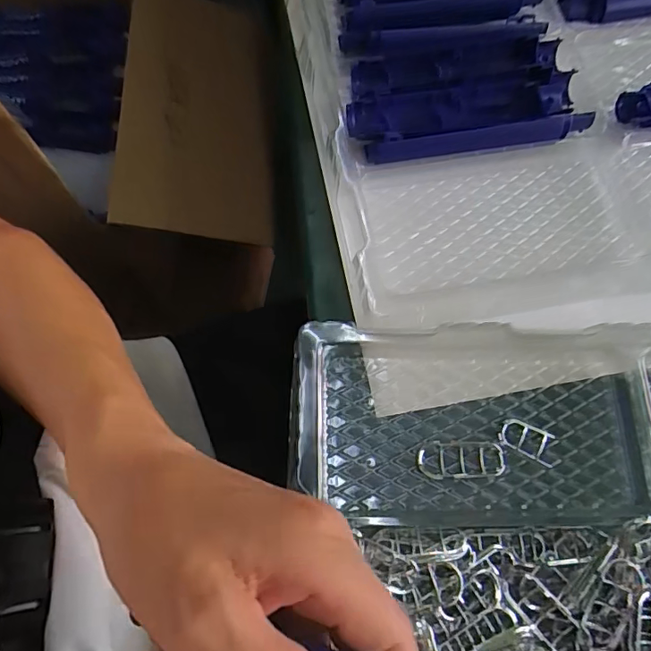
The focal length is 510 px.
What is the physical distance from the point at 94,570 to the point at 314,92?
37.5 centimetres

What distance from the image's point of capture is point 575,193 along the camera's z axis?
1.275ft

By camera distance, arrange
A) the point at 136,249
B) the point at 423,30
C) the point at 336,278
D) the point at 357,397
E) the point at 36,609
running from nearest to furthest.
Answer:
1. the point at 36,609
2. the point at 357,397
3. the point at 336,278
4. the point at 423,30
5. the point at 136,249

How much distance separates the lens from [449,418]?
328 millimetres

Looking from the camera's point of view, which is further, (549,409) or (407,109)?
(407,109)

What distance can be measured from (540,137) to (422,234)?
0.115 metres

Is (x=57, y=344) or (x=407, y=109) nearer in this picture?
(x=57, y=344)

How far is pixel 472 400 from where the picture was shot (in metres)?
0.332

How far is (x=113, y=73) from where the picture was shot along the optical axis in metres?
0.647

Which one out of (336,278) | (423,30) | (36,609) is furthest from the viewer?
(423,30)

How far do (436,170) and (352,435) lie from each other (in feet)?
0.694

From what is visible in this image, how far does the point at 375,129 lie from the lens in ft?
1.239

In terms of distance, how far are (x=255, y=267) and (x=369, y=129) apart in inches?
10.65

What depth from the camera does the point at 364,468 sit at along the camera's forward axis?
313 millimetres

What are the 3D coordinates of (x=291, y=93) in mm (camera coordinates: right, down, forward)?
(-58, -400, 871)

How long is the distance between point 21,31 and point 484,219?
0.651 meters

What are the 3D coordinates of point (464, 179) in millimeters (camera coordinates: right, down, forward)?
(107, -113, 389)

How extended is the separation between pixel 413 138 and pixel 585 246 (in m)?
0.150

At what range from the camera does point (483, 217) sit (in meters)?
0.381

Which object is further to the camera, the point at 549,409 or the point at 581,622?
the point at 549,409

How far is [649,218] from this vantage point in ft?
1.223

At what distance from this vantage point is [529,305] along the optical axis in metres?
0.356

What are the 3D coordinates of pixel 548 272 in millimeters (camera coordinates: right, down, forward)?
(162, -39, 366)
